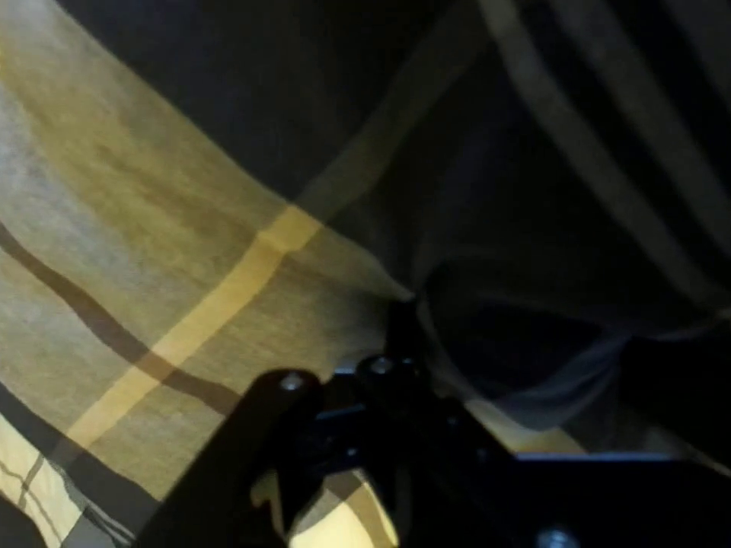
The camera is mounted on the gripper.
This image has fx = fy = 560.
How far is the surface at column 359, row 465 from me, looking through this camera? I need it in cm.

The surface at column 359, row 465 sits about 12.1 cm away.

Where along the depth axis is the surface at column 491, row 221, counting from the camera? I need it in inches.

About 4.7 in from the camera.

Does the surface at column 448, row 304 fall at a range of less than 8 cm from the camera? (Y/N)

N

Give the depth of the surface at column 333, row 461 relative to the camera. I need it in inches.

Estimated at 4.6 in.

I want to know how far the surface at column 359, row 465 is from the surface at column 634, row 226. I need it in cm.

roughly 7.6 cm

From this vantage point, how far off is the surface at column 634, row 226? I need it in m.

Somewhere near 0.109 m.

